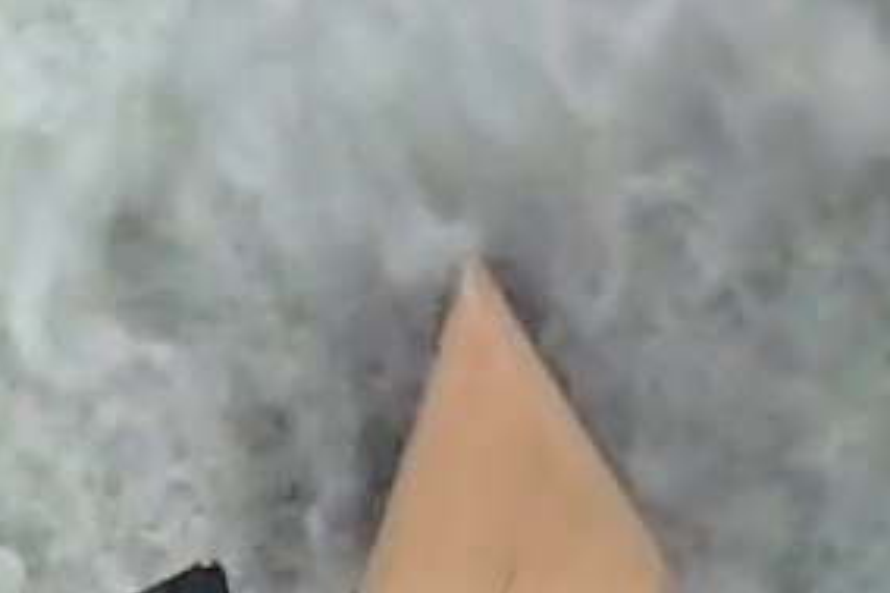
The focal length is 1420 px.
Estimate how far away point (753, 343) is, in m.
0.11
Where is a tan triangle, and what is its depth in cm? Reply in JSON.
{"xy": [515, 553], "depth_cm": 11.7}
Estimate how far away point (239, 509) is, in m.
0.12
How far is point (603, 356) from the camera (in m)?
0.11
